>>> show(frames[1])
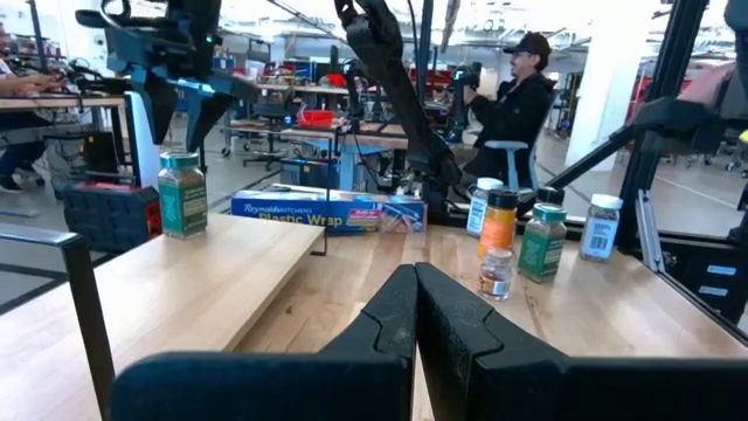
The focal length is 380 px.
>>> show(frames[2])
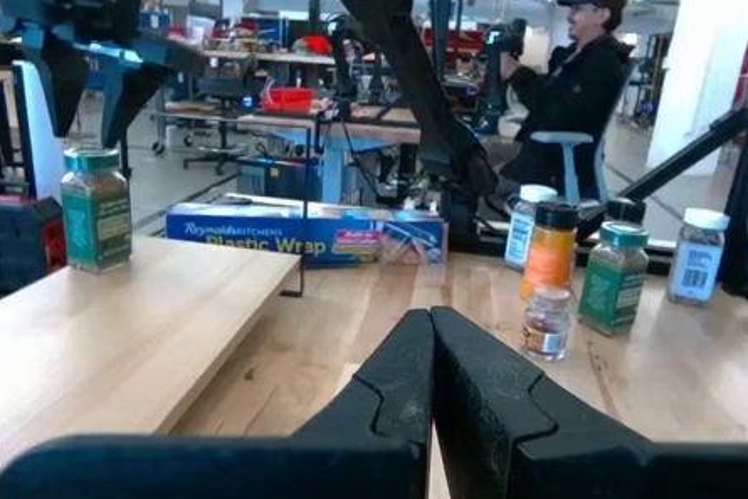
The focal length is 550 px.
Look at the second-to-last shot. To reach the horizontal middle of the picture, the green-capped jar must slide right.
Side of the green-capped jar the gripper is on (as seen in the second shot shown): right
